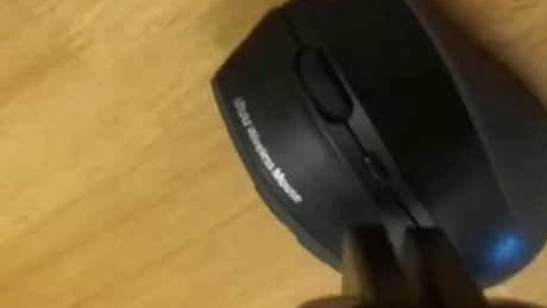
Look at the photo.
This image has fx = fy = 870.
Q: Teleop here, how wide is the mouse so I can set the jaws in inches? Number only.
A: 3.5
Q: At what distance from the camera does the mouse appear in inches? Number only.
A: 7.8
